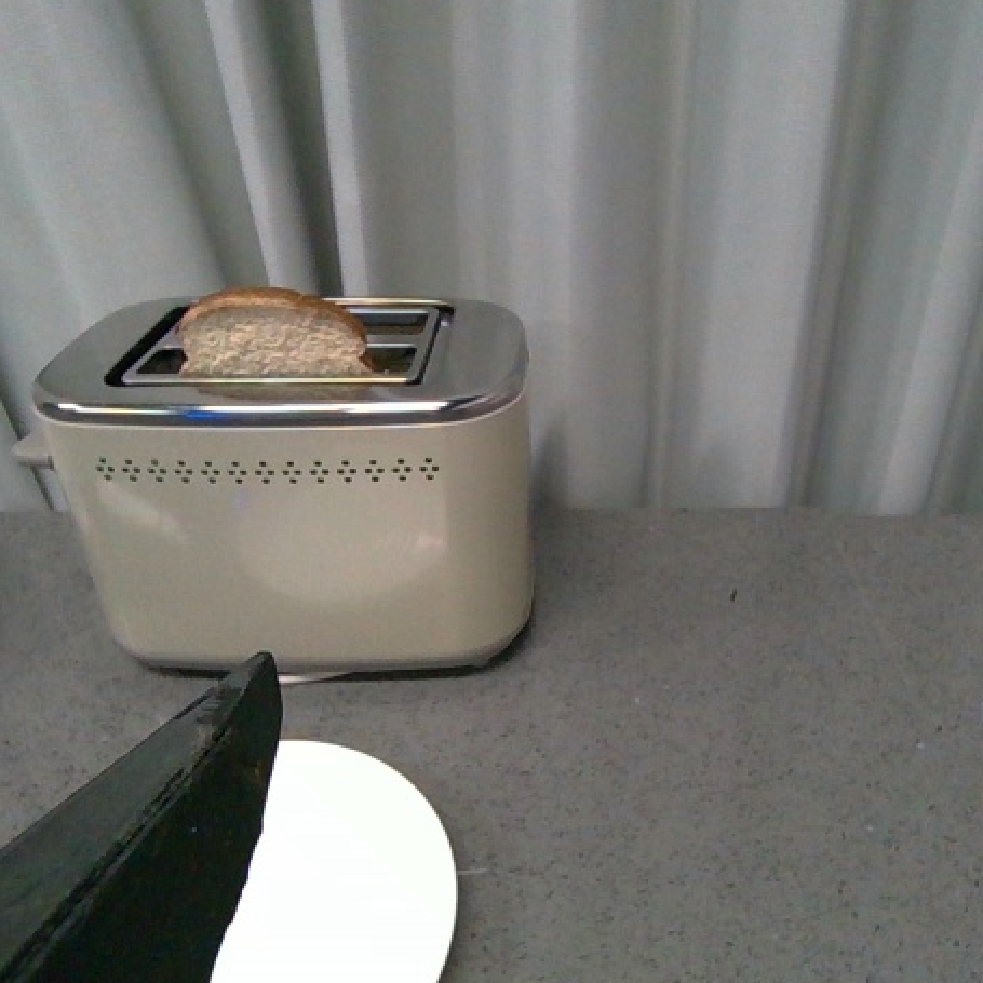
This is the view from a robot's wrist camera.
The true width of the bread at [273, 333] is 47 millimetres.
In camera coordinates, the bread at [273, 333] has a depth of 423 millimetres.
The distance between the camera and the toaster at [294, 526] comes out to 441 millimetres.
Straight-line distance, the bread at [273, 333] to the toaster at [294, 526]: 97 millimetres.
